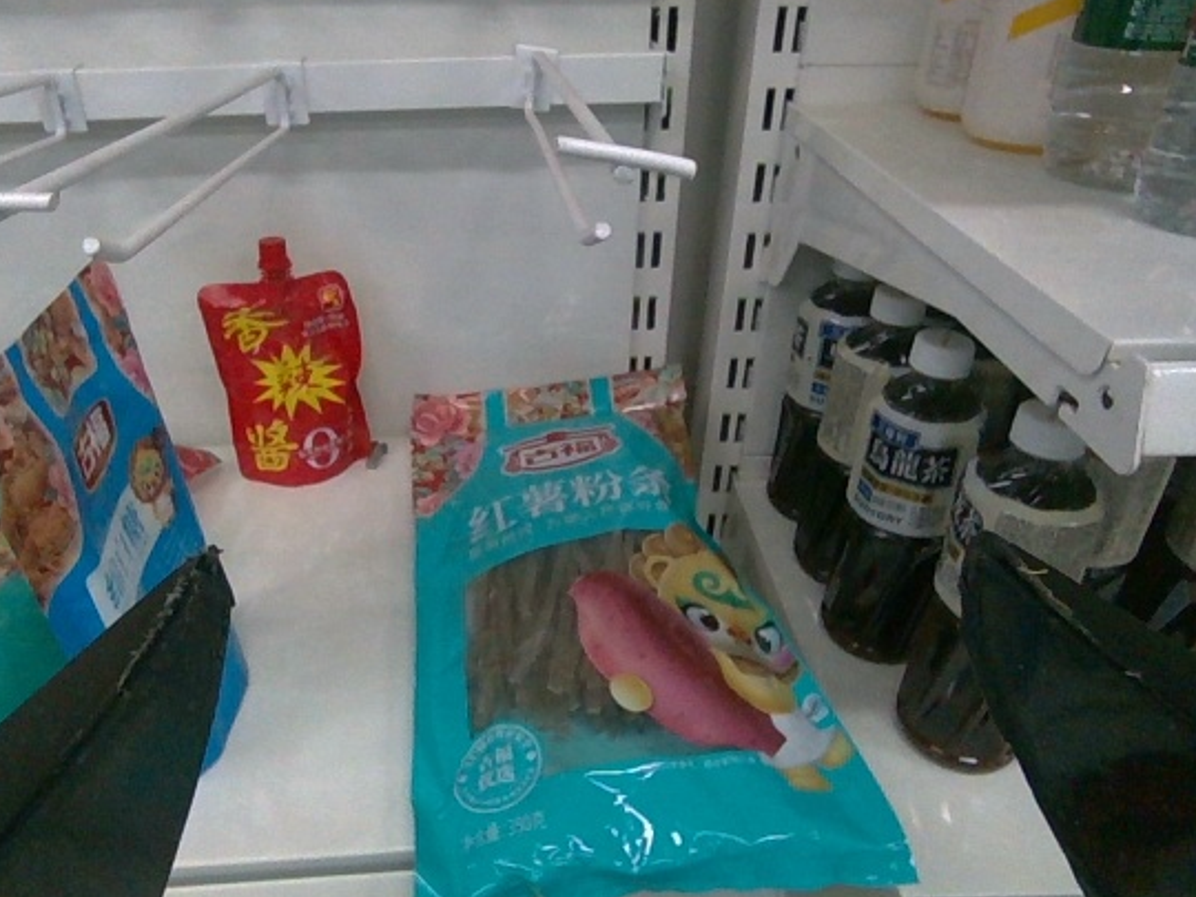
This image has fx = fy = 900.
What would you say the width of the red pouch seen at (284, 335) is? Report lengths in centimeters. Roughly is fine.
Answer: ~9 cm
